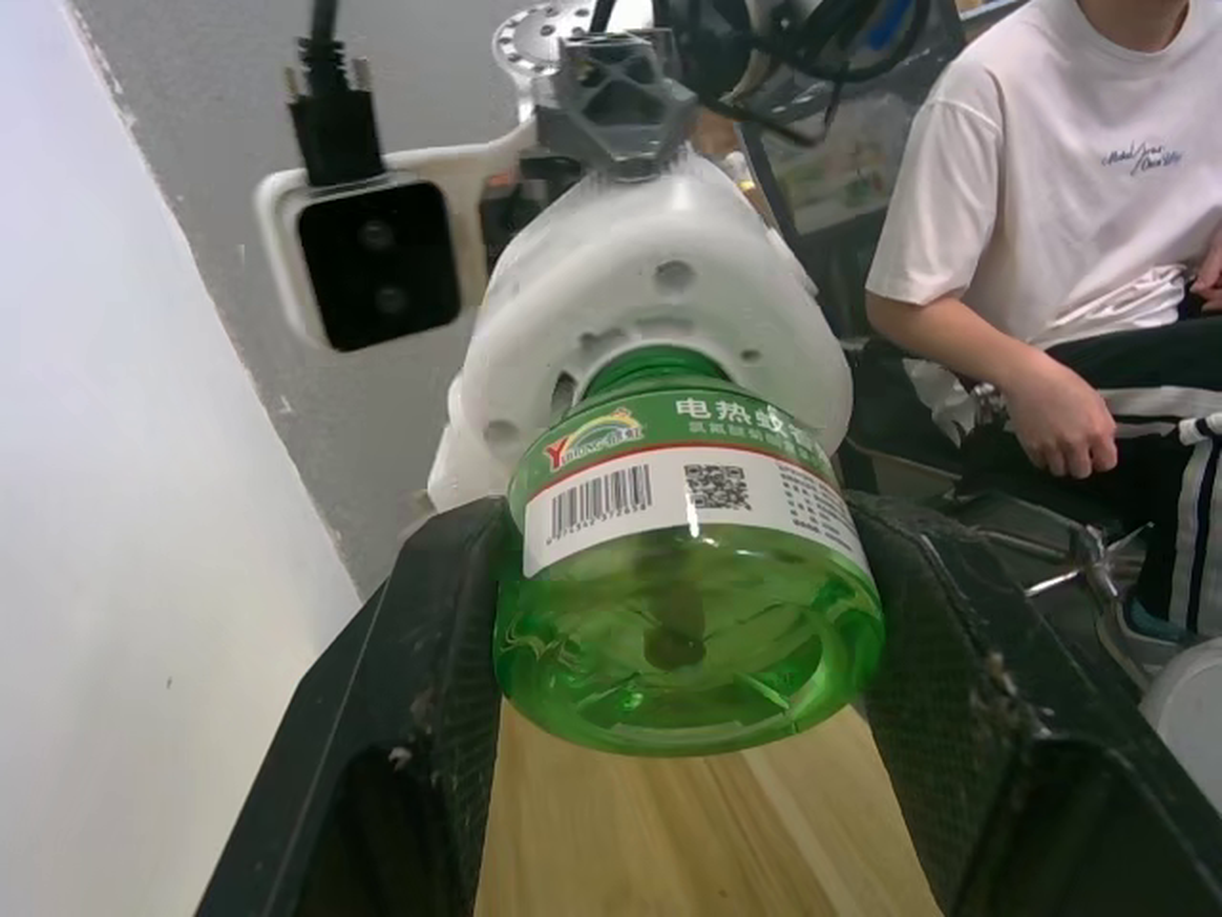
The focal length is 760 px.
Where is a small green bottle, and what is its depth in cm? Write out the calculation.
Position in the image: (690, 606)
Endpoints: (520, 537), (870, 573)
Apparent size = √((870 − 520)² + (573 − 537)²) = 352 px
Actual size ≈ 3.5 cm
Depth = focal length × actual size ÷ apparent size = 760 × 3.5 ÷ 352 = 7.6 cm
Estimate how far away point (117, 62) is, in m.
0.519
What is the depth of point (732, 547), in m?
0.069
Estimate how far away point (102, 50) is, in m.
0.516
